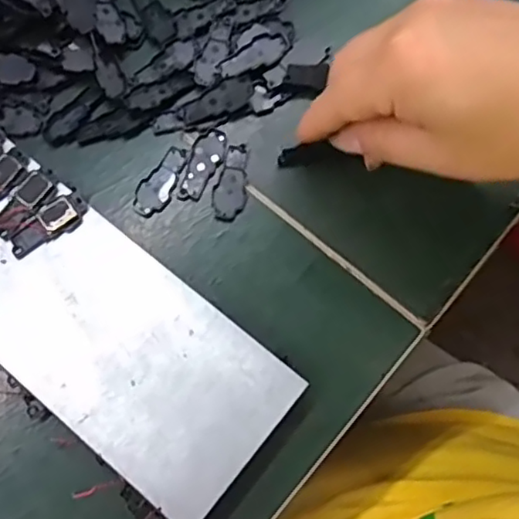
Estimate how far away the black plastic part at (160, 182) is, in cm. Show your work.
Endpoints: (187, 152), (135, 211)
Physical size ~ 3.9 cm
Apparent size = sqrt((187 - 135)**2 + (211 - 152)**2) = 79 px
Focal length ~ 620 px
Depth = focal length * physical size / apparent size = 620 * 3.9 / 79 = 30.6 cm
